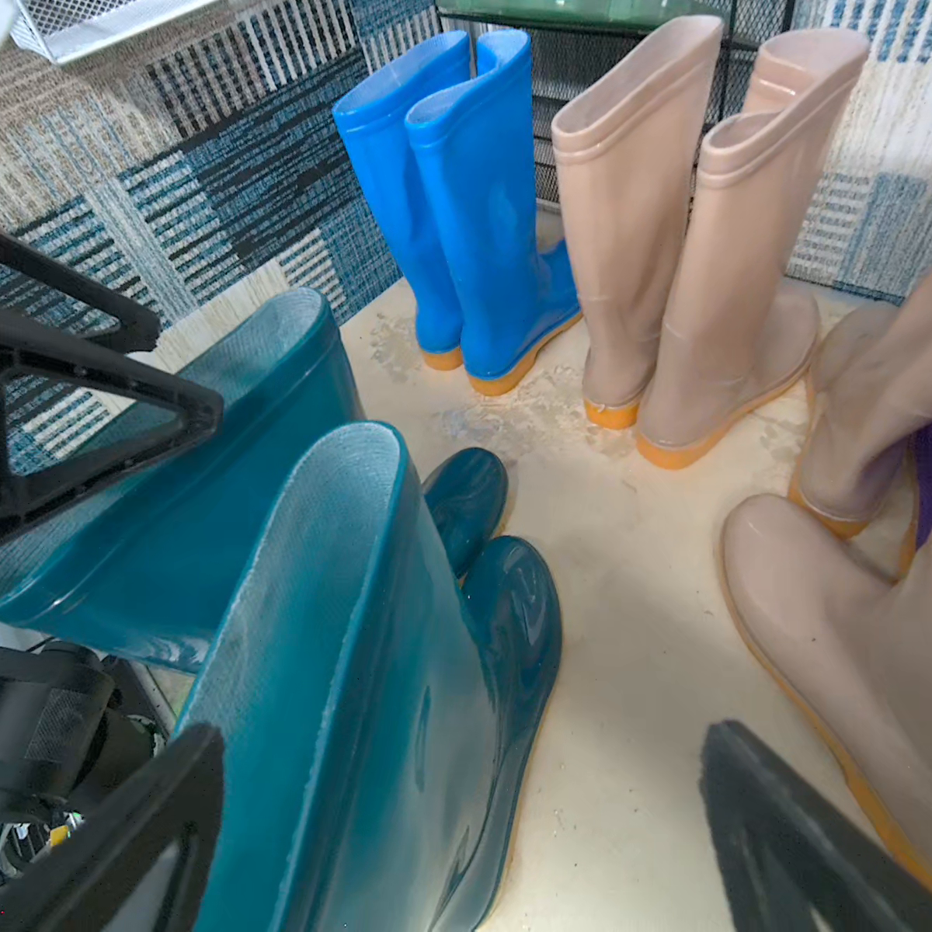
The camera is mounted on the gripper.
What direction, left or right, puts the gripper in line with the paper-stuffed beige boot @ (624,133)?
right

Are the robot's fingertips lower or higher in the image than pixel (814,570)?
lower

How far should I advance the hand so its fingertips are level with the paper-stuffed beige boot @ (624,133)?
12.7 inches

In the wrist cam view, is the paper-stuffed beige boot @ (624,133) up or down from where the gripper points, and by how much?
up by 4.5 inches

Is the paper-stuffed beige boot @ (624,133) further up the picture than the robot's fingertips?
yes

